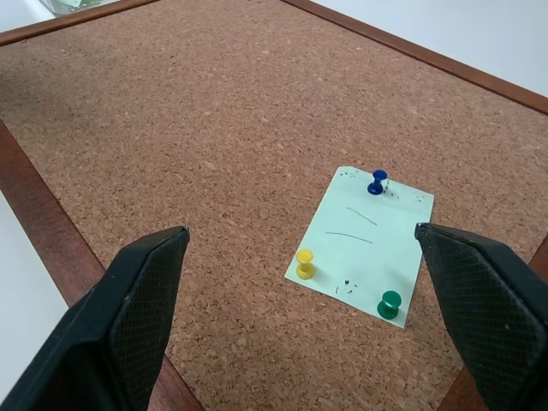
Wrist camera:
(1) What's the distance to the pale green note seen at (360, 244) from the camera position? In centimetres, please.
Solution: 15.0 centimetres
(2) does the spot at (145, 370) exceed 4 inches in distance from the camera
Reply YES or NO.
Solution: NO
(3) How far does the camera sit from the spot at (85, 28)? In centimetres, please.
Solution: 27.7 centimetres
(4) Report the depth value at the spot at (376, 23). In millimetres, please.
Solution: 311 millimetres
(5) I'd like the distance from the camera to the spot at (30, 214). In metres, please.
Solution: 0.156 metres
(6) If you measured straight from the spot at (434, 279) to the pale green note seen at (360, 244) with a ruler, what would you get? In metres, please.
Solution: 0.056 metres
